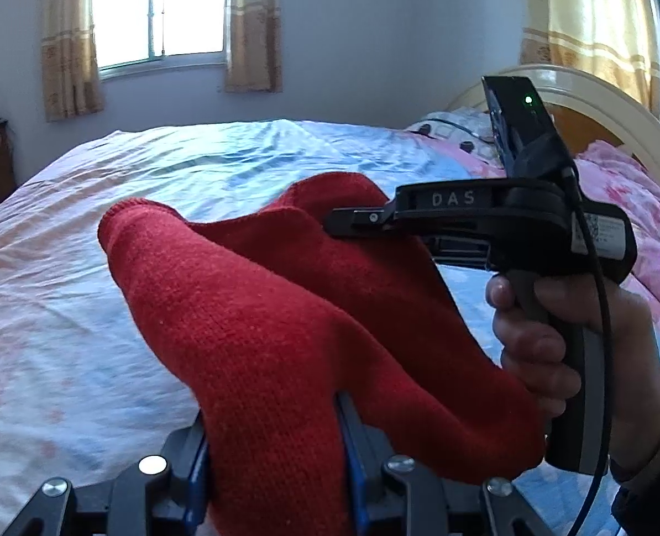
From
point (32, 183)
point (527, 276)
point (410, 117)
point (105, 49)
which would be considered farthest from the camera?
point (410, 117)

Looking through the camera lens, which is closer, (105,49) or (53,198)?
(53,198)

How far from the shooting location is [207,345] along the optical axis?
0.318 ft

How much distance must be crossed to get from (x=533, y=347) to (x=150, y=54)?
2.373 m

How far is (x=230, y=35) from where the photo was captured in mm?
1636

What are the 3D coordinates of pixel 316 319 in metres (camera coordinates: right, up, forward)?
(-0.005, -0.018, 0.118)

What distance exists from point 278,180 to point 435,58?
1.934 m

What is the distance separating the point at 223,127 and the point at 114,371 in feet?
3.780

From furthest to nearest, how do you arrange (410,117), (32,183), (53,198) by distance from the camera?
1. (410,117)
2. (32,183)
3. (53,198)

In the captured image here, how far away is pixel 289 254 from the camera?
0.642 feet

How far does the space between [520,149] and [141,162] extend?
810 mm

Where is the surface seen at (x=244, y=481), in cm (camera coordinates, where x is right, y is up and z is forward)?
(-2.1, -5.5, 7.3)

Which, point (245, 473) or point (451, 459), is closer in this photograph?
point (245, 473)

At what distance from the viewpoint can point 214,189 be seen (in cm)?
55.2

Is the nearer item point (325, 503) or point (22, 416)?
point (325, 503)

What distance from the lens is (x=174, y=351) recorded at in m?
0.100

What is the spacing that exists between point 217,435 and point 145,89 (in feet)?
7.449

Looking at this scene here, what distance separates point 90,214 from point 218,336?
49.3cm

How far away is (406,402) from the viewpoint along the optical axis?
0.119m

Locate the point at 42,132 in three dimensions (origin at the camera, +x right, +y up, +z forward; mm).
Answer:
(-1793, 994, 1489)

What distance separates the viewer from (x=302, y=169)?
710mm

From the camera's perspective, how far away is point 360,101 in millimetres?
2148

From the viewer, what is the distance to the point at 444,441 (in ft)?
0.377
